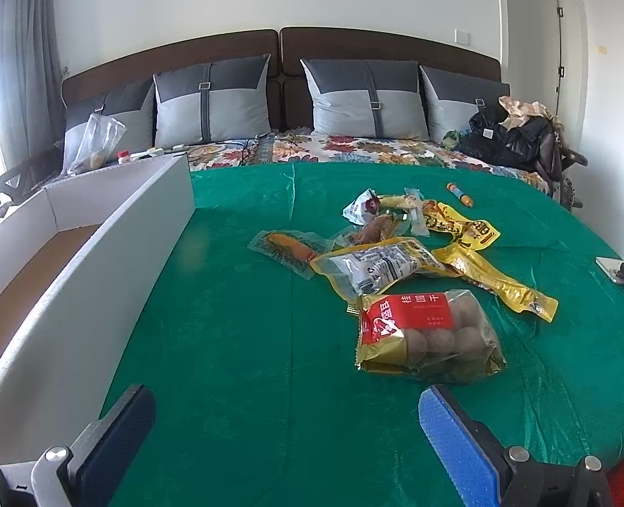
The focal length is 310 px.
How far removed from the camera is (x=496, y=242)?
16.44 inches

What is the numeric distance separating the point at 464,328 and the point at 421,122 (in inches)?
56.87

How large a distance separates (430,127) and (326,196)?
1.190 m

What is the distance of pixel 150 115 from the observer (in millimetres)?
1296

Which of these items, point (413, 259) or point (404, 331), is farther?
point (413, 259)

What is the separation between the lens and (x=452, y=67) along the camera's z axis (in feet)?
4.493

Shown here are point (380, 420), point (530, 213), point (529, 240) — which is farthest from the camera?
point (530, 213)

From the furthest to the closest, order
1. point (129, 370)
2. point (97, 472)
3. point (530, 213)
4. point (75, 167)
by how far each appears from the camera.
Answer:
point (75, 167) > point (530, 213) > point (129, 370) > point (97, 472)

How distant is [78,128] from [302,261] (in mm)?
1589

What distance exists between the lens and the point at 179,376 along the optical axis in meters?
0.225

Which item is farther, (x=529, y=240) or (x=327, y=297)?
(x=529, y=240)

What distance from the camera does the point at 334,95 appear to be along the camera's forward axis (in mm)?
1308

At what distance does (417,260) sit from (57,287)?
0.333m

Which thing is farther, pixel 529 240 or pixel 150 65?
pixel 150 65

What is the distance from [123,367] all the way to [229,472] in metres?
0.140

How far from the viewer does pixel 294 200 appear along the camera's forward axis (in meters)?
0.517

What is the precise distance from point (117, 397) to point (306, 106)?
1.492m

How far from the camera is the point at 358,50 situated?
1.336 m

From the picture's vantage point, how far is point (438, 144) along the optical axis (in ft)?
4.477

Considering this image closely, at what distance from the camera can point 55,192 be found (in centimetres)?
43.2

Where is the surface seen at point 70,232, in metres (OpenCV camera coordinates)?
(-0.453, -0.058, 0.460)

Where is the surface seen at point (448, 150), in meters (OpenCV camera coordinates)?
(0.623, -0.485, 1.274)

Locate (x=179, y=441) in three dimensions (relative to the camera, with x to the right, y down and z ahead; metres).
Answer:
(-0.093, 0.131, 0.176)
